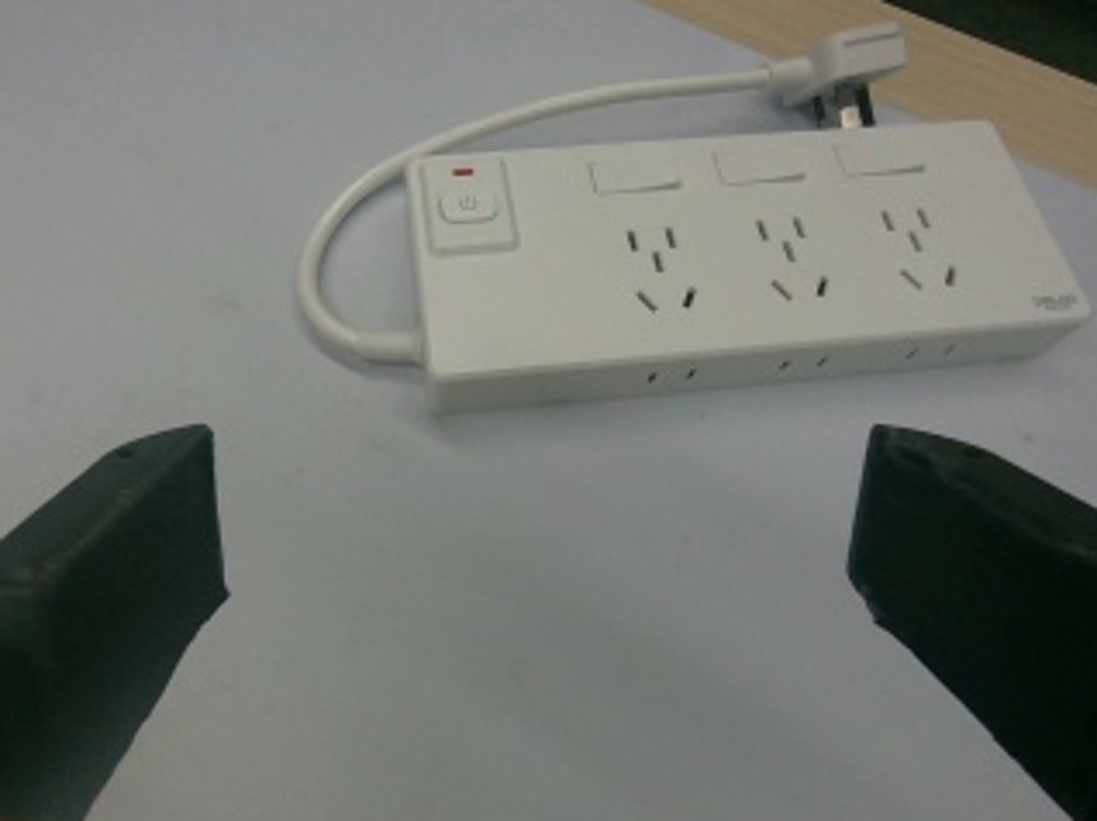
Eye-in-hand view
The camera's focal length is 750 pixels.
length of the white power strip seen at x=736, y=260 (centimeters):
25
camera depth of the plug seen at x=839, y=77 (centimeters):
27
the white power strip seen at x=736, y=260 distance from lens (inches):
9
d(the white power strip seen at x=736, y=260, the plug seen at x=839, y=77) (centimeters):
9
